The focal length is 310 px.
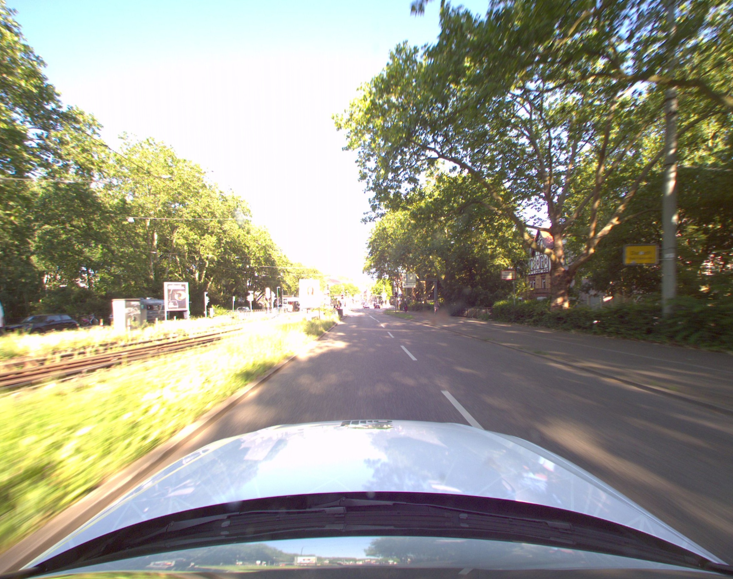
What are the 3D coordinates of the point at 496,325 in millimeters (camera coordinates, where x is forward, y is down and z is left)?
(20245, 2272, -8348)

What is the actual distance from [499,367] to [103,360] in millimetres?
11238

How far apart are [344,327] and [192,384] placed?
15646mm

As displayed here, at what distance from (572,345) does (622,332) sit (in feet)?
9.83

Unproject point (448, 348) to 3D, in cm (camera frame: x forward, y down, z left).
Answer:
(1074, 200, -281)

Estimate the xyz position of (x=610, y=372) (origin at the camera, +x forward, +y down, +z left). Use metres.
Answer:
(6.59, 1.73, -5.12)

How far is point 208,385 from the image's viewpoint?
5.27 metres

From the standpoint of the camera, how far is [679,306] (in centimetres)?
968

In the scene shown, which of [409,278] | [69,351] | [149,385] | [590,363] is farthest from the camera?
[409,278]

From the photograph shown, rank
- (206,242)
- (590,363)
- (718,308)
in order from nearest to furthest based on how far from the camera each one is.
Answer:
(590,363)
(718,308)
(206,242)

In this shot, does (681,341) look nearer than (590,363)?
No

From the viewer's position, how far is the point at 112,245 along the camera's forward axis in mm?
35952

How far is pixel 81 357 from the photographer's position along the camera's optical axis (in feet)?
36.1

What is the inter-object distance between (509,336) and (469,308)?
16752 mm

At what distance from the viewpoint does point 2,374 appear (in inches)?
325

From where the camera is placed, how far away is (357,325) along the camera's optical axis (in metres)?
22.8

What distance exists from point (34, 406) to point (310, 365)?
200 inches

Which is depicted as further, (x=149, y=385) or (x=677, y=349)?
(x=677, y=349)

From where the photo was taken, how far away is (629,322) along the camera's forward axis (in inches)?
457

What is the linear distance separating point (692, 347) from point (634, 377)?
5.00m

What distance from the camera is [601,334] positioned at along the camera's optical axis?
1267cm

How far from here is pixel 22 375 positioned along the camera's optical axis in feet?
25.2

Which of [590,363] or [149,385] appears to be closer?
[149,385]
